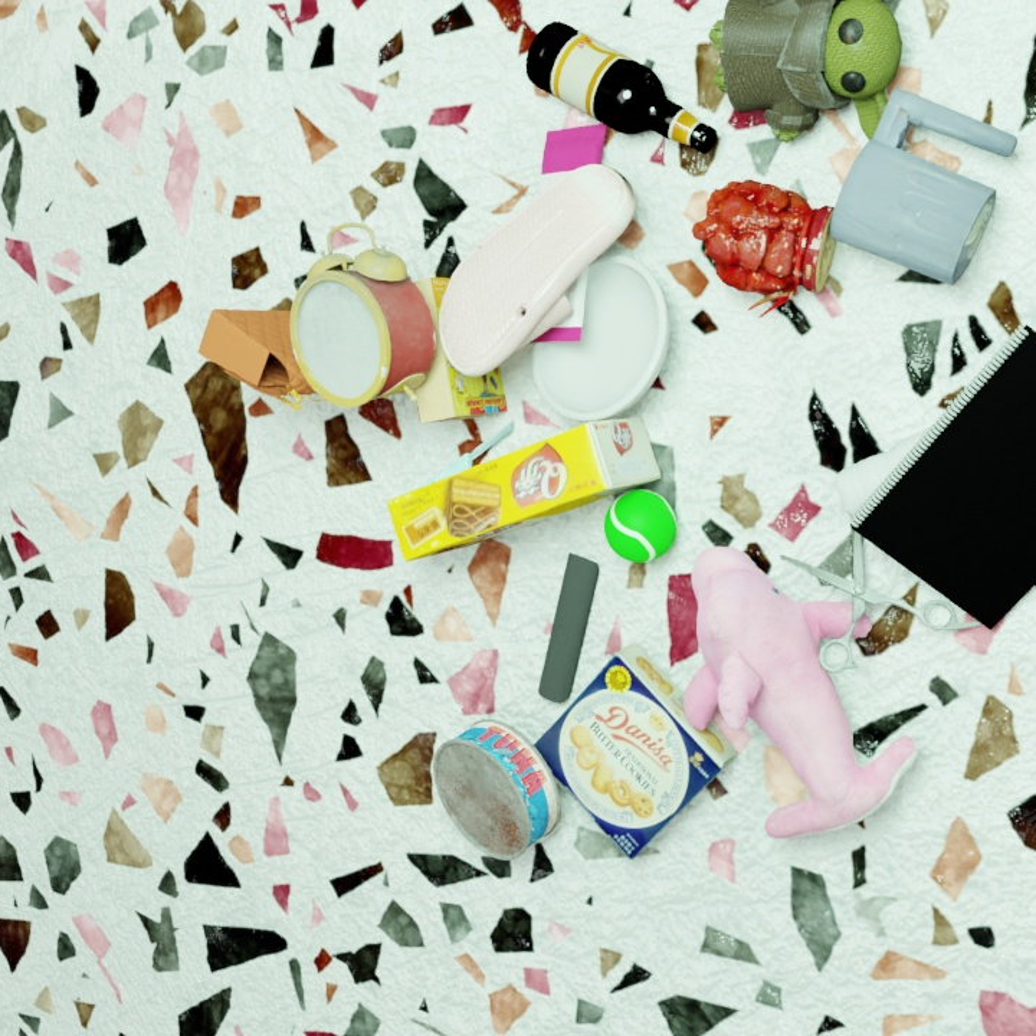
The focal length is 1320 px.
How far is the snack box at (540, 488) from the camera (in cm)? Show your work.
Edge pixels: (393, 529), (651, 441)
Real size ≈ 24.8 cm
Apparent size = sqrt((651 - 393)^2 + (529 - 441)^2) = 273 px
Distance = focal length * real size / apparent size = 1320 * 24.8 / 273 = 119.9 cm
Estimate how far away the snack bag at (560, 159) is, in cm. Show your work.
Edge pixels: (579, 124), (549, 342)
Real size ≈ 19.6 cm
Apparent size = sqrt((579 - 549)^2 + (342 - 124)^2) = 220 px
Distance = focal length * real size / apparent size = 1320 * 19.6 / 220 = 117.6 cm
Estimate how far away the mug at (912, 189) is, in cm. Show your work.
Edge pixels: (954, 110), (892, 262)
Real size ≈ 12.7 cm
Apparent size = sqrt((954 - 892)^2 + (262 - 110)^2) = 164 px
Distance = focal length * real size / apparent size = 1320 * 12.7 / 164 = 102.2 cm
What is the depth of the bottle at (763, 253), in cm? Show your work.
Edge pixels: (694, 237), (831, 237)
Real size ≈ 11.2 cm
Apparent size = 831 - 694 = 137 px
Distance = focal length * real size / apparent size = 1320 * 11.2 / 137 = 107.9 cm
